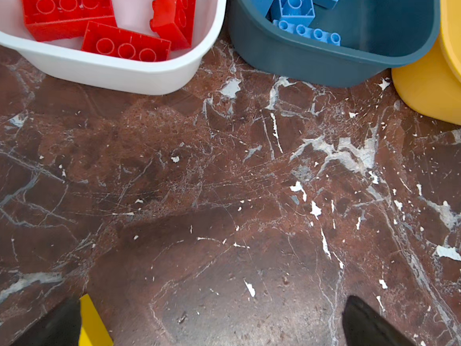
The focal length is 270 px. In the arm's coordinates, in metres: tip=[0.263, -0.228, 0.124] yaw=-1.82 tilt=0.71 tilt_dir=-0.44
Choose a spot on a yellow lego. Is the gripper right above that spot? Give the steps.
Yellow lego: pixel (92, 340)
Spot straight below the gripper: (183, 268)
Gap right in the image ≈ -0.057 m
Gap up in the image ≈ -0.034 m
Image right, in the arm's axes = (cos(yaw), sin(yaw)) = (cos(-1.82), sin(-1.82)) = (-0.247, -0.969)
Image up, in the arm's axes = (-sin(yaw), cos(yaw)) = (0.969, -0.247)
Move = gap right · image right + gap up · image up = -0.057 · (-0.247, -0.969) + (-0.034) · (0.969, -0.247) = (-0.019, 0.064) m
New position = tip + move = (0.263, -0.228) + (-0.019, 0.064) = (0.244, -0.164) m
Distance to move = √((-0.019)² + 0.064²) = 0.067 m
Lined up (within 0.02 m)? 0.067 ≥ 0.02, so no
